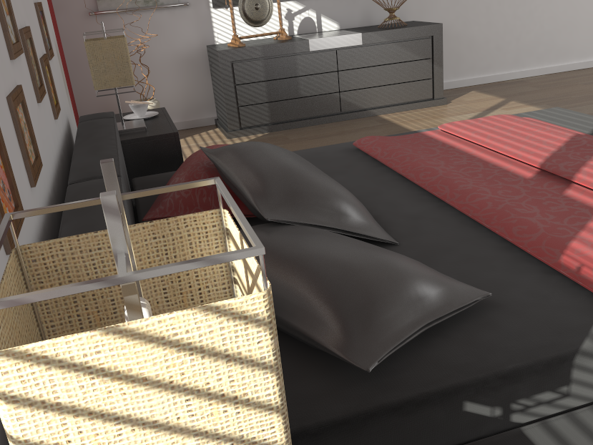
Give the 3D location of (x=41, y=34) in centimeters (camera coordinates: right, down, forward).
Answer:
(-91, -67, 232)

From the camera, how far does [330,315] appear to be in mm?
1239

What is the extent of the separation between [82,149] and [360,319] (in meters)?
1.27

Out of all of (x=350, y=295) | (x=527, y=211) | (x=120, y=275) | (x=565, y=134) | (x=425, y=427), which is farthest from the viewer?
(x=565, y=134)

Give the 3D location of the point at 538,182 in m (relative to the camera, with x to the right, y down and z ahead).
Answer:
(0.79, -0.13, 2.05)

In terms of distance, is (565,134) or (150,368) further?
(565,134)

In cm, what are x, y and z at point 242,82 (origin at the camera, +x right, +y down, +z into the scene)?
(-37, -97, 446)

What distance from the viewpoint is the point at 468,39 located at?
5429 mm

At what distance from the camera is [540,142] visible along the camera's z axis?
94.9 inches

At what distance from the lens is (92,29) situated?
4613 mm

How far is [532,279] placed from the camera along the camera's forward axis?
1500 millimetres

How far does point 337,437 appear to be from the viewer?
110 cm

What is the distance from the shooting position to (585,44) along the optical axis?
5.76 m

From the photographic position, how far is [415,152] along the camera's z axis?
2.48 metres

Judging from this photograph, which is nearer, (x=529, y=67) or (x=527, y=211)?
(x=527, y=211)

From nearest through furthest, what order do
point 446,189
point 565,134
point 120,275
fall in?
point 120,275 < point 446,189 < point 565,134

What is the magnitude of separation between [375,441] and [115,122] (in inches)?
71.2

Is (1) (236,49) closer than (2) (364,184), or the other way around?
(2) (364,184)

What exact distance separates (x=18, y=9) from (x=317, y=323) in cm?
130

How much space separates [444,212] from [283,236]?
0.67m

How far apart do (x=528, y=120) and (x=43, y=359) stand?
106 inches

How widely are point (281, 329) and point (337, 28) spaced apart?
13.6ft

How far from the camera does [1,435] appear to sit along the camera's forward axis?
82 cm
